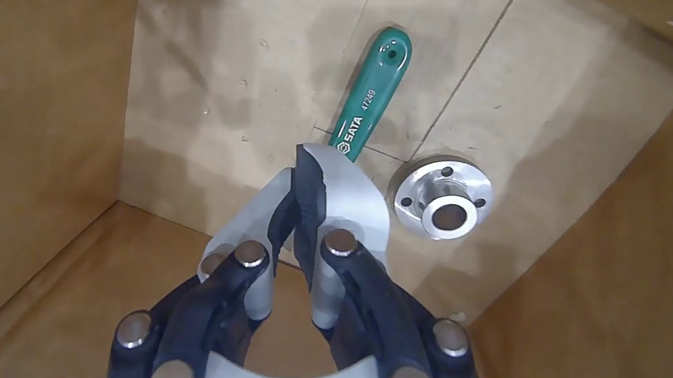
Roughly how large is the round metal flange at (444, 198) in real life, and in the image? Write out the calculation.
Physical size ≈ 5.6 cm
Edges: (398, 185), (488, 212)
Size in pixels = √((488 - 398)² + (212 - 185)²) = 94 px
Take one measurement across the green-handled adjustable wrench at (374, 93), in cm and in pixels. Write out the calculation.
Physical size ≈ 2.0 cm
Edges: (354, 84), (389, 101)
Size in pixels = √((389 - 354)² + (101 - 84)²) = 39 px
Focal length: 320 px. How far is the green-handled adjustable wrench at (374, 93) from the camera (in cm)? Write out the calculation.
Depth = focal length · physical size / size in pixels = 320 · 2.0 / 39 = 16.4 cm
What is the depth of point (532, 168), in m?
0.177
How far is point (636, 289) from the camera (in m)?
0.141
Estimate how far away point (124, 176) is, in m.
0.223
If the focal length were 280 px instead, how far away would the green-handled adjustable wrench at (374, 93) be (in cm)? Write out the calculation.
Depth = focal length · physical size / size in pixels = 280 · 2.0 / 39 = 14.4 cm
